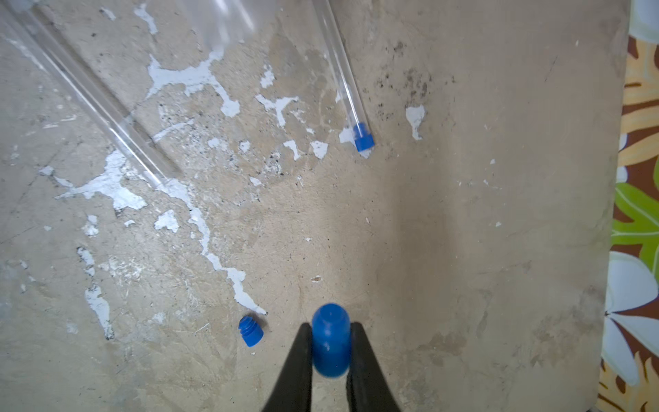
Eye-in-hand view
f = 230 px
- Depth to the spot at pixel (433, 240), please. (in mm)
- 250 millimeters.
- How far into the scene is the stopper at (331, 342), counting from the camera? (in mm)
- 79 millimeters.
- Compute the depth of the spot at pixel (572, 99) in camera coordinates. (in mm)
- 277 millimeters.
